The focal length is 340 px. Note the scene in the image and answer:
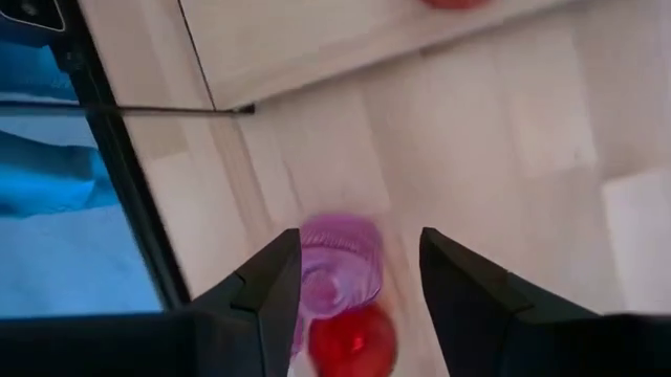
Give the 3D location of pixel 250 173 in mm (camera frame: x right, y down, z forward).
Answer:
(-66, -11, 268)

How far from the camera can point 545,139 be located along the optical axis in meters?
0.226

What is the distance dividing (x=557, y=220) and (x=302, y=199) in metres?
0.182

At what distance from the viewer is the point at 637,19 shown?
0.670 ft

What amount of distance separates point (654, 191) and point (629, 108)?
0.058 metres

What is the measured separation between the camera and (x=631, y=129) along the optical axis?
21.6cm

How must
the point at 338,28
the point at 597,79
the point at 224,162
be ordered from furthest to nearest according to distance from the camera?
1. the point at 224,162
2. the point at 597,79
3. the point at 338,28

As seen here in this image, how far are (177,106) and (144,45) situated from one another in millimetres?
53

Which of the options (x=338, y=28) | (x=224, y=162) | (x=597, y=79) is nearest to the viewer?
(x=338, y=28)

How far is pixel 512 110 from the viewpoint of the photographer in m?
0.226

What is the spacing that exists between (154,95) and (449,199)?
0.793ft

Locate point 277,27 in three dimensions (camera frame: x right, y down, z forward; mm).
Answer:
(-33, -95, 200)

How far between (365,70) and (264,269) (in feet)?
0.640

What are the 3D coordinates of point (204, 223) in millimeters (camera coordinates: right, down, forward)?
(-108, 30, 284)

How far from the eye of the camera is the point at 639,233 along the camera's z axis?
227 millimetres

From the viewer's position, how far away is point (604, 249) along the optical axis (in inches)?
9.16

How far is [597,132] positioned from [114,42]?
1.172 ft

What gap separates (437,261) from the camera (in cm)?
8.5

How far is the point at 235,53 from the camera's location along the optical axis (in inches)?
8.54

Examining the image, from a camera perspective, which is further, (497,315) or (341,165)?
(341,165)

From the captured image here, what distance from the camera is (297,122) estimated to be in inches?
9.99

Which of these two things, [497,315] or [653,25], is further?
[653,25]

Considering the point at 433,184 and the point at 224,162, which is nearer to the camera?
the point at 433,184
